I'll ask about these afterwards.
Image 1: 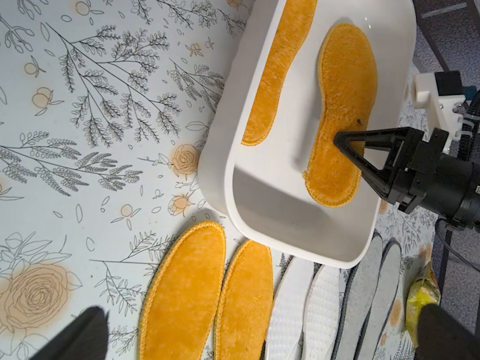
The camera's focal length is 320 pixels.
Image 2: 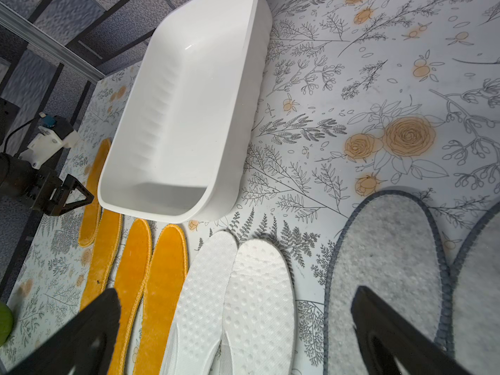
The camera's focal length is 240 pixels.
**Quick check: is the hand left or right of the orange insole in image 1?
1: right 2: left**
2

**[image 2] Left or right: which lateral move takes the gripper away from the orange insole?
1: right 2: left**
1

